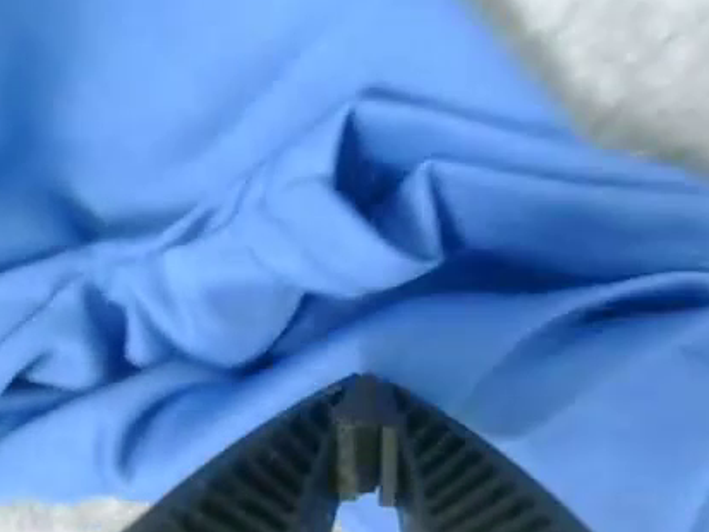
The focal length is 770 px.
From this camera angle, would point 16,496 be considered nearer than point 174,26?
No

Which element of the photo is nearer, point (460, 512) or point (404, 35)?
point (460, 512)

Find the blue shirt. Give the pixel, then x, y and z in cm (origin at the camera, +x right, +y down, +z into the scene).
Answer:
(206, 119), at (-2.5, -2.5, 13.6)

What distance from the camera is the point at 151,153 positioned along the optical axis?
139 mm

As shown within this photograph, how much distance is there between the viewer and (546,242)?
0.435 ft

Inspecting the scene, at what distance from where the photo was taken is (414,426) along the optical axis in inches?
4.71

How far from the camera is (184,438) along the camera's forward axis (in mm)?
147

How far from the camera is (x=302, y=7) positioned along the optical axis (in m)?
0.125

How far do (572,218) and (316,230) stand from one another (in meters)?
0.044

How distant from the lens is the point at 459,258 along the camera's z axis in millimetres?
136

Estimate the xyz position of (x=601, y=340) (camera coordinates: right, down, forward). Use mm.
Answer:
(43, 13, 131)

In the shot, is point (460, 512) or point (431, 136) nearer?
point (460, 512)

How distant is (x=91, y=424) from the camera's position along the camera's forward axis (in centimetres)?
15.1

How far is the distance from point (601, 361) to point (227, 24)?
84mm

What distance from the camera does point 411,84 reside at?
12.7 centimetres

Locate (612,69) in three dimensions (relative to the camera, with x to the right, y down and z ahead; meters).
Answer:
(0.045, -0.035, 0.133)

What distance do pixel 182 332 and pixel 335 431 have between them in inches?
1.70

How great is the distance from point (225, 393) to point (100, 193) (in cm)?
4.3
